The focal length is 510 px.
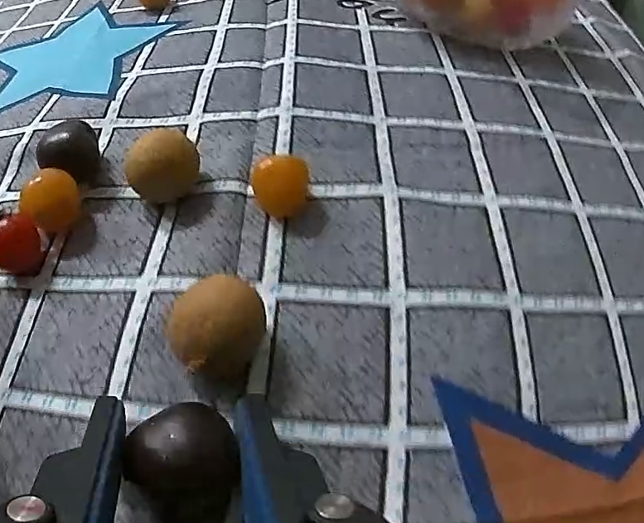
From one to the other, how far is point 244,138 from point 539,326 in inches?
5.07

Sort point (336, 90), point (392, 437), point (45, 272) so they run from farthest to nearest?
1. point (336, 90)
2. point (45, 272)
3. point (392, 437)

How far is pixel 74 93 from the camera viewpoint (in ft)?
0.728

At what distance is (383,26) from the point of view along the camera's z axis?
26.1cm

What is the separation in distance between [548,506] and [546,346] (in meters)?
0.048

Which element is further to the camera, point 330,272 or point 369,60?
point 369,60

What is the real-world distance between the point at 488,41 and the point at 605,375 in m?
0.179

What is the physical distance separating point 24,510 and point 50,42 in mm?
290

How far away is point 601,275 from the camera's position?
6.45 inches

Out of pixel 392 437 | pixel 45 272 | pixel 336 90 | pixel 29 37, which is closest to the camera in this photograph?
pixel 392 437

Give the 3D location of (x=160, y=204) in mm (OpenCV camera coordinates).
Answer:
(-58, -21, 176)

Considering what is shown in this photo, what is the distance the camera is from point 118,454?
0.315ft

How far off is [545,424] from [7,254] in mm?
177

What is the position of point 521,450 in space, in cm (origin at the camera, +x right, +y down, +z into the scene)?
(5.8, 4.9, 12.7)

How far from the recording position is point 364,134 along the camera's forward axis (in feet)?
0.657

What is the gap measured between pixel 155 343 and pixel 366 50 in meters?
0.181

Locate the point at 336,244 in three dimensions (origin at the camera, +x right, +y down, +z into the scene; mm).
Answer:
(5, -6, 167)

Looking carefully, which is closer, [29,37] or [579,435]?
[579,435]

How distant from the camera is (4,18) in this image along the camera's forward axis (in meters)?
0.297

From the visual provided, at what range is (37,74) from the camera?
23.8 centimetres

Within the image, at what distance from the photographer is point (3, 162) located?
19.0 centimetres

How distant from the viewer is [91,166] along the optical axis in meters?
0.175

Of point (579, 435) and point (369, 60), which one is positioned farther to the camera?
point (369, 60)
